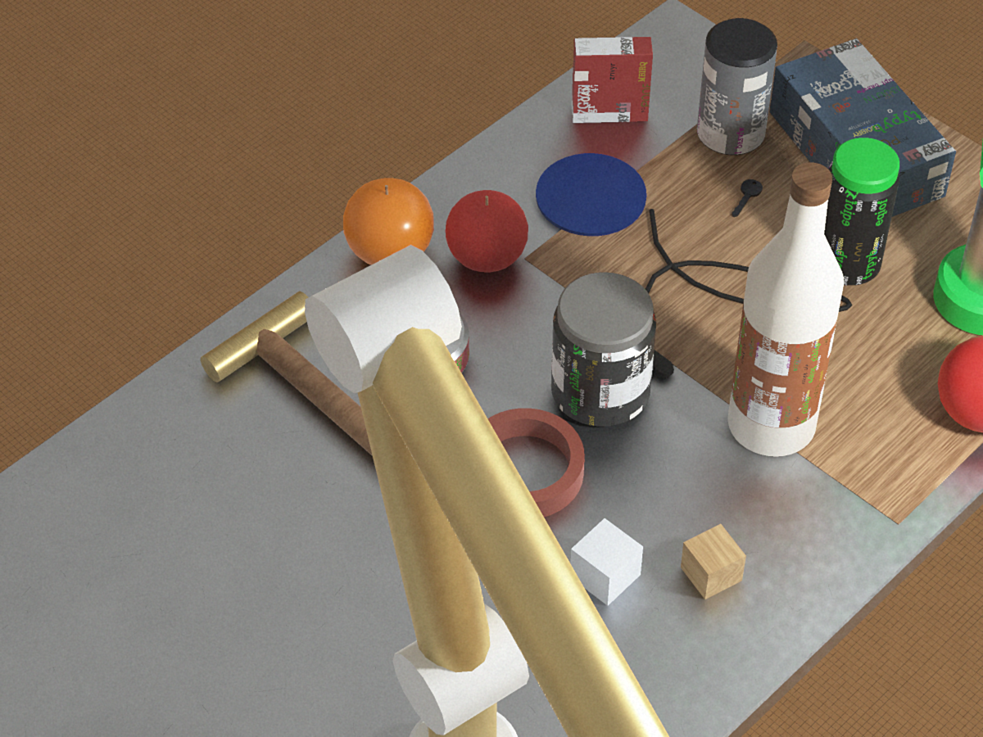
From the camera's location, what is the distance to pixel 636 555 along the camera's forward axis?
168.5 cm

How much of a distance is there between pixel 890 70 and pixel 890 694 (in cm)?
113.9

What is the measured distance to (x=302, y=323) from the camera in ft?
6.151

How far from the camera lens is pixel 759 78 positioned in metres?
1.941

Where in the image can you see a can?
(736,86)

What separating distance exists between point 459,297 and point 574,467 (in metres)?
0.233

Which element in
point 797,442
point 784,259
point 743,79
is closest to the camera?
point 784,259

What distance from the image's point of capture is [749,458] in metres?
1.791

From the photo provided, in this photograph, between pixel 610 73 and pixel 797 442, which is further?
pixel 610 73

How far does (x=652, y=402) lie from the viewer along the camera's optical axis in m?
1.830

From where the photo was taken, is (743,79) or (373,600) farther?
(743,79)

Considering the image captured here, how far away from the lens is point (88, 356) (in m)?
2.971

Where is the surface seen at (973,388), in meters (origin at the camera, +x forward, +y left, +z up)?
(1.756, -0.402, -0.017)

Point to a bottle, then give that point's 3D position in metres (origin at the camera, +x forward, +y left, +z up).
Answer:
[787, 326], at (1.660, -0.233, 0.033)

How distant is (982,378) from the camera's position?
5.753 feet

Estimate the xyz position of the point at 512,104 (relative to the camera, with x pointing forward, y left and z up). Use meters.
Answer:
(3.290, -0.033, 0.413)

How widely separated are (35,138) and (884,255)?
1.705 metres

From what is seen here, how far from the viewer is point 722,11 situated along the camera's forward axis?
3.426 meters

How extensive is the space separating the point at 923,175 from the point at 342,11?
5.475ft
